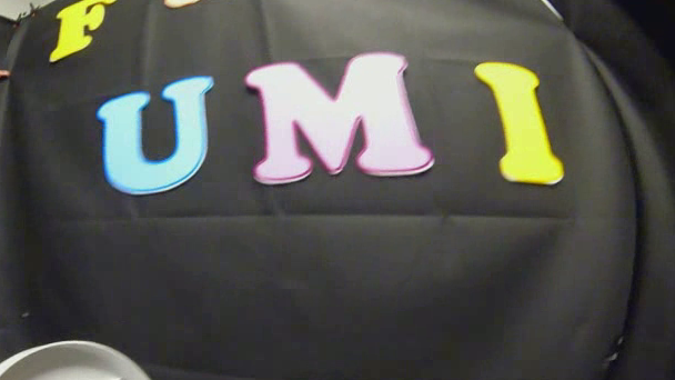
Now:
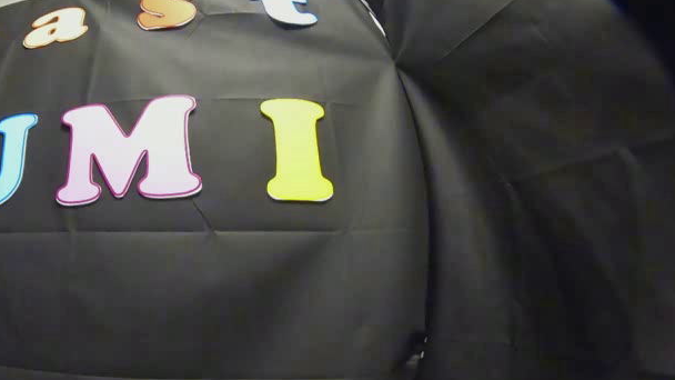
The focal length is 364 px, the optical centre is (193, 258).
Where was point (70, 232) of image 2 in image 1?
[276, 216]
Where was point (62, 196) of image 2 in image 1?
[263, 171]
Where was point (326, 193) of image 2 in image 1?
[557, 175]
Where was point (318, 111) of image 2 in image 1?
[532, 79]
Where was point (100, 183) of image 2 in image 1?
[309, 157]
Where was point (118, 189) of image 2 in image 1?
[333, 163]
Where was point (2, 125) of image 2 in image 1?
[169, 90]
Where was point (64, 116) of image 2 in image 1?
[248, 76]
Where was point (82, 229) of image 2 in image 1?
[290, 212]
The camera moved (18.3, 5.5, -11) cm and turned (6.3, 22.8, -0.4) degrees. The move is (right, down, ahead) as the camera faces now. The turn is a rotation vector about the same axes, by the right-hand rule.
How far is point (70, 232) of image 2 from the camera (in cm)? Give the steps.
In image 1: (276, 216)
Lens distortion: too large to triangulate
Estimated depth: about 85.6 cm
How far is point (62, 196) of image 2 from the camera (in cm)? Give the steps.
In image 1: (263, 171)
Lens distortion: too large to triangulate
Estimated depth: about 88.1 cm
